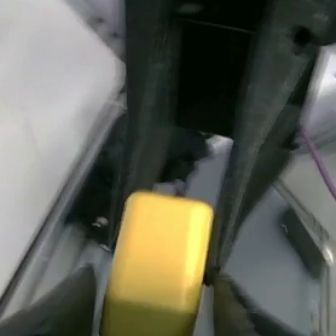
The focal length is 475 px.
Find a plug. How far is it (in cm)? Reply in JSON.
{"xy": [156, 273], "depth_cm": 13.5}
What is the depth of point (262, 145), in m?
0.149
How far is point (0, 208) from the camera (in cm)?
46.1
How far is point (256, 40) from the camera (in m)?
0.144
